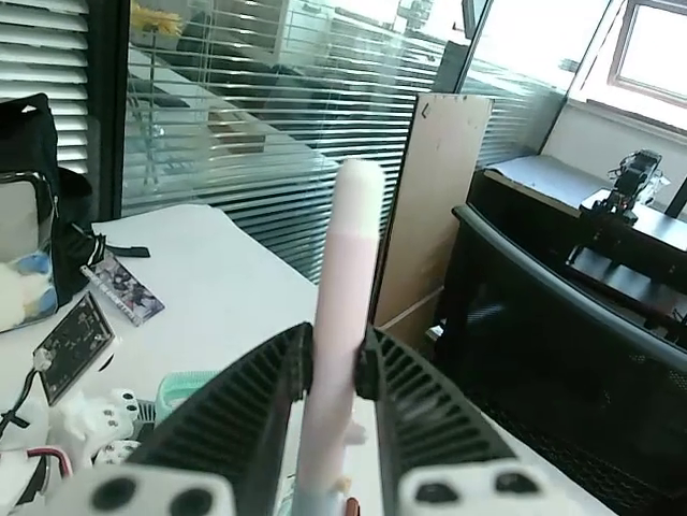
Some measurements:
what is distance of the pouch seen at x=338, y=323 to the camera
Roughly 124 millimeters.
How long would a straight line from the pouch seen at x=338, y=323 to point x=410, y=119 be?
Roughly 1150 millimeters.
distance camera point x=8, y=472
Roughly 382 millimeters.
